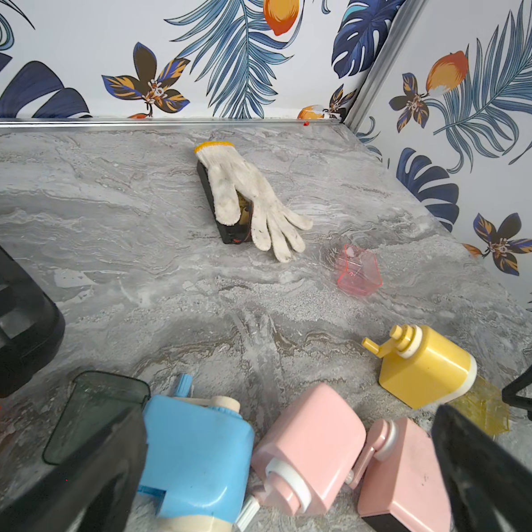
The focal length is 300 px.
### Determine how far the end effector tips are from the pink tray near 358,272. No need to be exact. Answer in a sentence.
Distance from the claw tips to the pink tray is estimated at 369 mm.

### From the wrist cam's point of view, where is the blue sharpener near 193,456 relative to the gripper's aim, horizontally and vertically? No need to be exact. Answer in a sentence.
To aim the arm at the blue sharpener near 193,456, jog it 63 mm left and 111 mm down.

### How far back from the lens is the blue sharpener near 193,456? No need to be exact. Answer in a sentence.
Relative to the camera, the blue sharpener near 193,456 sits at a depth of 196 mm.

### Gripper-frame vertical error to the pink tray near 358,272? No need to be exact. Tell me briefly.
Move the gripper 137 mm down.

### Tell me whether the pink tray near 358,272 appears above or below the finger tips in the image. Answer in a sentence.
The pink tray near 358,272 appears above the finger tips in the image.

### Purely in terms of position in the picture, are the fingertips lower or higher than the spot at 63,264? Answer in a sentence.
In the picture, the fingertips appear lower than the spot at 63,264.

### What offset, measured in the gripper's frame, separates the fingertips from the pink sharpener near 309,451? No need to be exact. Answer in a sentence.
Expressed in the hand's own frame, the displacement to the pink sharpener near 309,451 is 13 mm right, 116 mm down and 63 mm forward.

